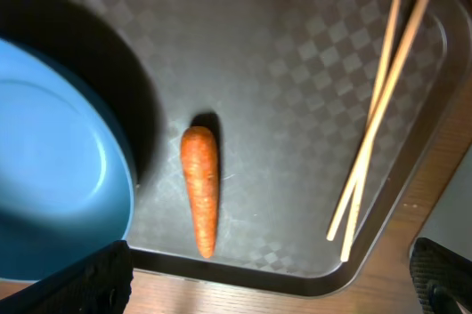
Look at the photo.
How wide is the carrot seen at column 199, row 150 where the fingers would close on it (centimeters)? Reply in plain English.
The estimated width of the carrot seen at column 199, row 150 is 2.4 centimeters.
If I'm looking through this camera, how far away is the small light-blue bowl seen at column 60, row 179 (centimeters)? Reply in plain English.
The small light-blue bowl seen at column 60, row 179 has a depth from the camera of 25.1 centimeters.
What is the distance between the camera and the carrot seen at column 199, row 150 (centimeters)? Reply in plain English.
Relative to the camera, the carrot seen at column 199, row 150 sits at a depth of 21.8 centimeters.
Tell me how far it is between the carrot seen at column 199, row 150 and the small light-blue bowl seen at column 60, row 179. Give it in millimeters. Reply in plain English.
The distance of the carrot seen at column 199, row 150 from the small light-blue bowl seen at column 60, row 179 is about 136 millimeters.
